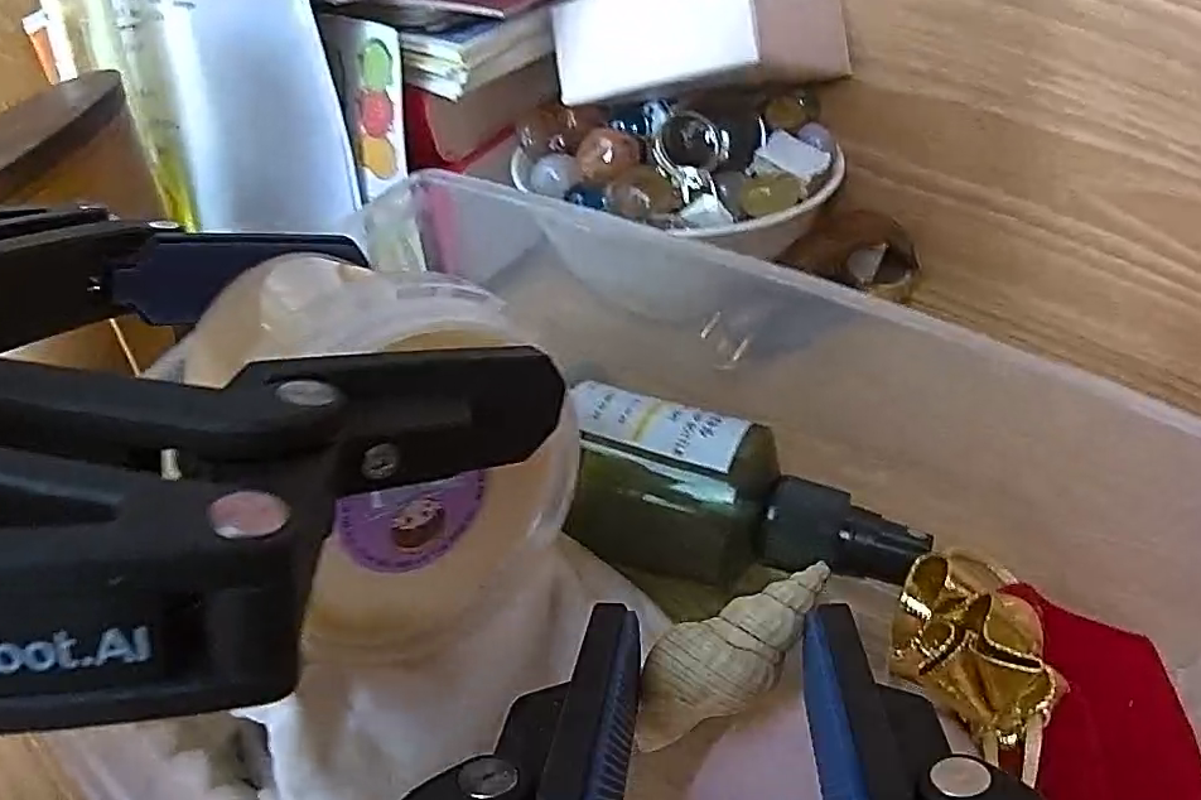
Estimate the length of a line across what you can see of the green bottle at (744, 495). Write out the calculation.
True size: about 3.7 cm
Endpoints: (722, 585), (763, 425)
Size in the image = sqrt((763 - 722)^2 + (585 - 425)^2) = 165 px
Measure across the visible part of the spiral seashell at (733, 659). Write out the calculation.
True size: about 1.5 cm
Endpoints: (714, 617), (753, 701)
Size in the image = sqrt((753 - 714)^2 + (701 - 617)^2) = 93 px
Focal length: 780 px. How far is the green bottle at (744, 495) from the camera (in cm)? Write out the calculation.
Distance = focal length * true size / size in the image = 780 * 3.7 / 165 = 17.5 cm
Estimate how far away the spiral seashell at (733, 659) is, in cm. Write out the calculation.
Distance = focal length * true size / size in the image = 780 * 1.5 / 93 = 12.6 cm
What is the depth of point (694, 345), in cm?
18.6
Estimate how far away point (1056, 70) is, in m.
0.218
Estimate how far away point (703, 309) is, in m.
0.177
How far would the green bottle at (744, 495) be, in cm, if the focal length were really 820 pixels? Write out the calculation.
Distance = focal length * true size / size in the image = 820 * 3.7 / 165 = 18.4 cm
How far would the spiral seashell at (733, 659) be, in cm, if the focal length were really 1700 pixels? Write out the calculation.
Distance = focal length * true size / size in the image = 1700 * 1.5 / 93 = 27.4 cm
